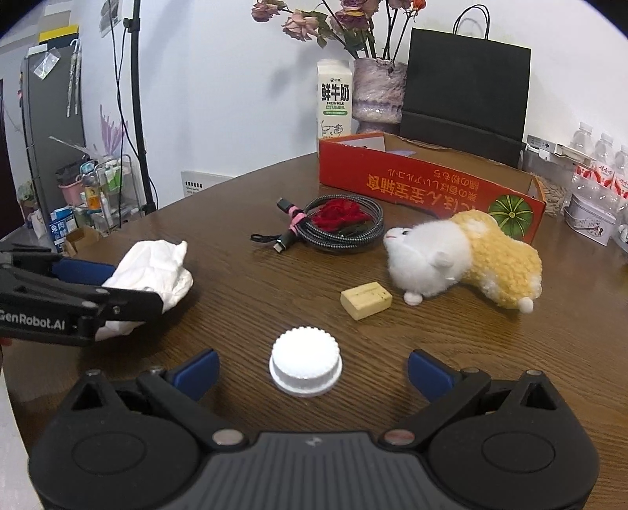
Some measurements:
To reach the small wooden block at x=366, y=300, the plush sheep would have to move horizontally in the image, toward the left.
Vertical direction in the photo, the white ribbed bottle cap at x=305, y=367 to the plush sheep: up.
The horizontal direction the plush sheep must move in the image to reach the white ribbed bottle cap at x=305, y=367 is left.
